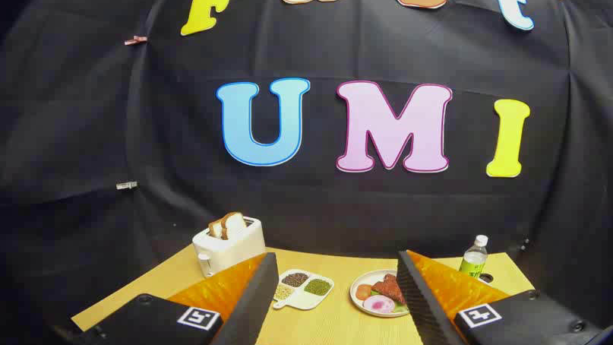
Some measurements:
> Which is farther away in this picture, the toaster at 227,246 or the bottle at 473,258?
The toaster.
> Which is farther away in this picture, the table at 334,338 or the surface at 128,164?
The surface at 128,164.
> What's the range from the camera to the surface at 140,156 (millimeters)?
Around 967 mm.
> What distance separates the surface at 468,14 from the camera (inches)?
Around 22.2 in.
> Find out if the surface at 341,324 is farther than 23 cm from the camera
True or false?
True.
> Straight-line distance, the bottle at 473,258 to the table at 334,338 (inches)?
Around 14.8 in.
